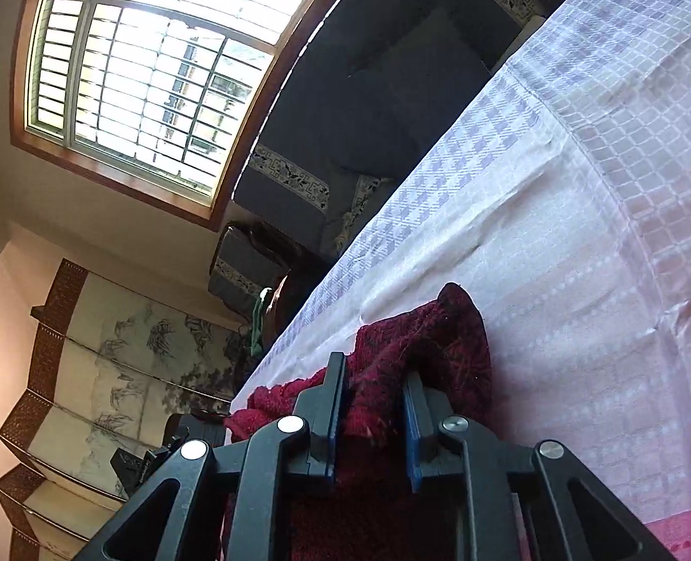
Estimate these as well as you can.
depth from camera for the garment at (424, 343)
(in cm) No need to be exact. Write numbers in words. eleven centimetres
Between the garment at (424, 343) and the folding screen at (112, 368), what's the distance (cm)? No need to be exact. Write numbers in words. two hundred thirty-two centimetres
Which is at a greater distance from the camera, the folding screen at (112, 368) or the spot at (172, 56)? the folding screen at (112, 368)
What's the range from the camera to the spot at (254, 473) (cm)? No need to be exact. Write numbers in words. six centimetres
Give me the depth of the spot at (276, 372). (in cm) No need to be exact. Write numbers in words. fifty-two centimetres
